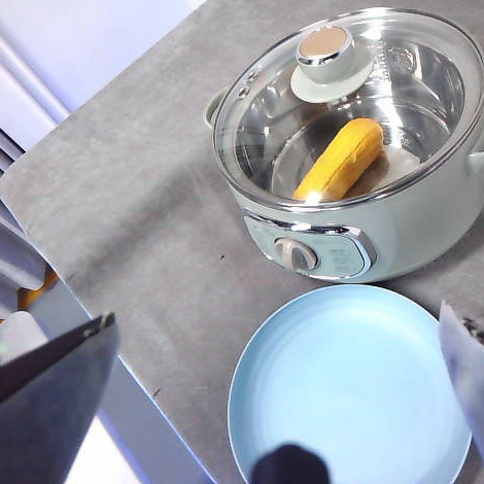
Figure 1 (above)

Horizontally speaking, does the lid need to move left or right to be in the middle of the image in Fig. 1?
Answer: left
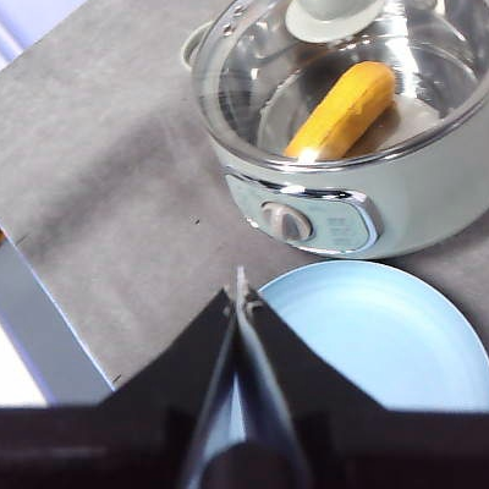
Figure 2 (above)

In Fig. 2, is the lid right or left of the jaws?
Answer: right
